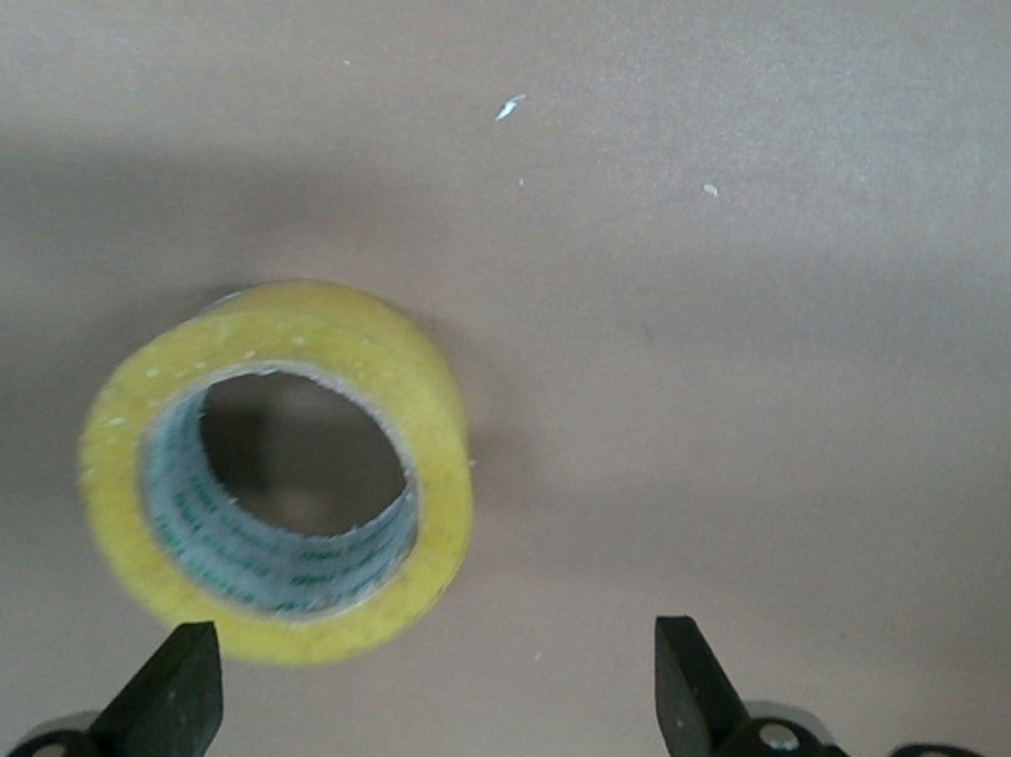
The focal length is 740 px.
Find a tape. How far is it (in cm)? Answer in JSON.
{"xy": [288, 597], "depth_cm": 23.0}
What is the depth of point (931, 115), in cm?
23.5
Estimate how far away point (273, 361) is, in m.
0.19
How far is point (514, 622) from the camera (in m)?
0.28
